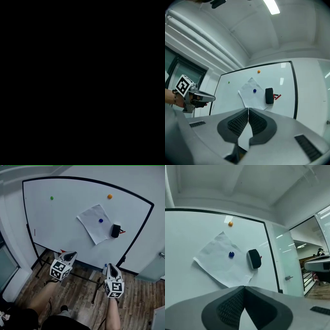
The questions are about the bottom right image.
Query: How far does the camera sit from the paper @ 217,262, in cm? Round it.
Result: I'd estimate 36cm.
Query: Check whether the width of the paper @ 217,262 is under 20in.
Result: Yep
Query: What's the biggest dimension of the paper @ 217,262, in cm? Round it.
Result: I'd guess 31cm.
